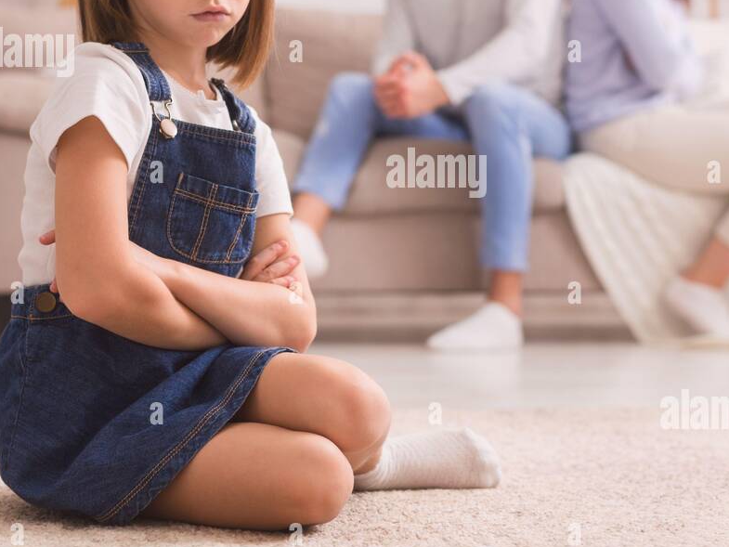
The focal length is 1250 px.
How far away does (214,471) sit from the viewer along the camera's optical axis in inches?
36.3

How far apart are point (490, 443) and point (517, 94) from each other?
127 cm

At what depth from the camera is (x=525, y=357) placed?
227 centimetres

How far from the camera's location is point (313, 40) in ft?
9.87

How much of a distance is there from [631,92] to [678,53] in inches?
5.0

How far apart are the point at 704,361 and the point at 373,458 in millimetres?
1243

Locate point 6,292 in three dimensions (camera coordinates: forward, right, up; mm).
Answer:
(2413, -677, -34)

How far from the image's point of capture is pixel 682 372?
1.99 metres

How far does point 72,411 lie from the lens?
3.09 ft

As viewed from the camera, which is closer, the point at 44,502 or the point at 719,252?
the point at 44,502

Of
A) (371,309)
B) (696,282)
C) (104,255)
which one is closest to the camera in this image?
(104,255)

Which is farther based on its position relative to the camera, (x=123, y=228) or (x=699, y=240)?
(x=699, y=240)

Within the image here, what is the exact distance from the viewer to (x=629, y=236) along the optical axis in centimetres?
254

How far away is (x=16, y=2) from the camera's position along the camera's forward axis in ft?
10.9

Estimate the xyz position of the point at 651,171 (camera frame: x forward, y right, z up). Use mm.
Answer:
(2539, 593, 211)

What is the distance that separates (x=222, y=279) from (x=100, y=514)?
7.7 inches

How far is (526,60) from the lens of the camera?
2.53 m

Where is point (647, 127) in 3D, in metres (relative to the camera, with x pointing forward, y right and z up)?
(2.53, 0.58, 0.30)

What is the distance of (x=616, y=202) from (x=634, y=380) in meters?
0.70

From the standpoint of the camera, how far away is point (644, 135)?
253 cm

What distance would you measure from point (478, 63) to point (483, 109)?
0.12 metres

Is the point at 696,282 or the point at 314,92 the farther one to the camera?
the point at 314,92

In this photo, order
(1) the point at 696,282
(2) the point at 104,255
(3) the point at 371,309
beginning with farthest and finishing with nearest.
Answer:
1. (3) the point at 371,309
2. (1) the point at 696,282
3. (2) the point at 104,255
